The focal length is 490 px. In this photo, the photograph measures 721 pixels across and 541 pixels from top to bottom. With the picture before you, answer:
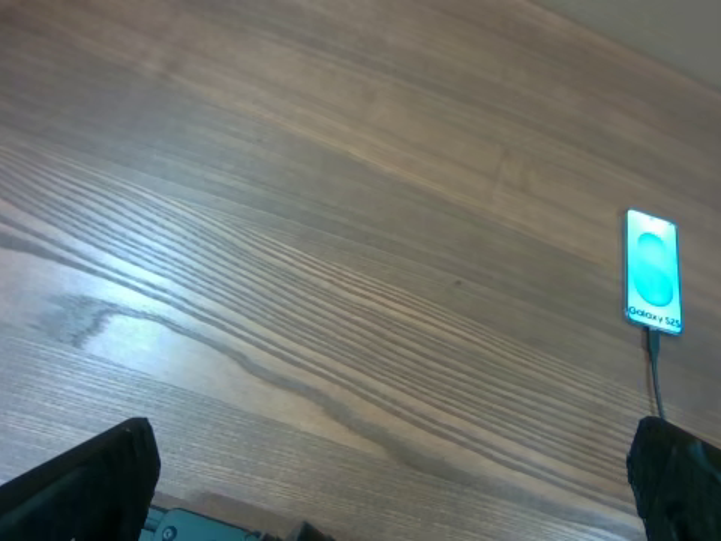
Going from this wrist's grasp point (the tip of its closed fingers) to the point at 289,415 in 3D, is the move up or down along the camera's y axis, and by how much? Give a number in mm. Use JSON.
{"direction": "down", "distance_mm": 86}

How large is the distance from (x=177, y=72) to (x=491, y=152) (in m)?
0.351

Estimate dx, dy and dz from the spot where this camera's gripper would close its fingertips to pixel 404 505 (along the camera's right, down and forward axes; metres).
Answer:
(0.030, 0.159, 0.301)

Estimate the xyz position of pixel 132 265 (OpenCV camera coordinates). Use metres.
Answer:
(-0.195, -0.004, 0.434)

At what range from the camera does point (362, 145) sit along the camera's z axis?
20.79 inches

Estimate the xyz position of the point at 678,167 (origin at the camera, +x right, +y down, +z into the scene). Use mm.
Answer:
(420, -136, 610)

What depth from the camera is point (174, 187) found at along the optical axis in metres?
0.470

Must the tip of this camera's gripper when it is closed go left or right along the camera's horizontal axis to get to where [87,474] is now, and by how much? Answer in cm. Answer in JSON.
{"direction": "left", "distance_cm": 4.8}

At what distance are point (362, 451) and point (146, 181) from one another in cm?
31.4

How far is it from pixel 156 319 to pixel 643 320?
482mm

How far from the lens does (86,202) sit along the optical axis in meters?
0.449

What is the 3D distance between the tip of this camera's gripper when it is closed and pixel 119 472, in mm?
48

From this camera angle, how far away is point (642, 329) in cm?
50.2

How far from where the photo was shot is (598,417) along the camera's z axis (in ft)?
1.491

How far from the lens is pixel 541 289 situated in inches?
19.63

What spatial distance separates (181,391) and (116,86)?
0.313 metres

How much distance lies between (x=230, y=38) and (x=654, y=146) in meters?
0.546

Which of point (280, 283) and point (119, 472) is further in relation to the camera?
point (280, 283)

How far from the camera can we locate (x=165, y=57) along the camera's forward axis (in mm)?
525

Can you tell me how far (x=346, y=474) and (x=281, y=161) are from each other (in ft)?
0.993

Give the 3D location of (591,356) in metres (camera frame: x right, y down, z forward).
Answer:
(0.235, 0.088, 0.478)

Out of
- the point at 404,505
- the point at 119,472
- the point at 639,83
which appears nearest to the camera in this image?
the point at 119,472

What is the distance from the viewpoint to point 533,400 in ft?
1.476

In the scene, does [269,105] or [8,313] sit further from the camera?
[269,105]

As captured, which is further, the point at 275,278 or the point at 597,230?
the point at 597,230

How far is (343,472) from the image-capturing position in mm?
398

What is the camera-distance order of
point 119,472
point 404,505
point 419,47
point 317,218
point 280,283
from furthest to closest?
point 419,47
point 317,218
point 280,283
point 404,505
point 119,472
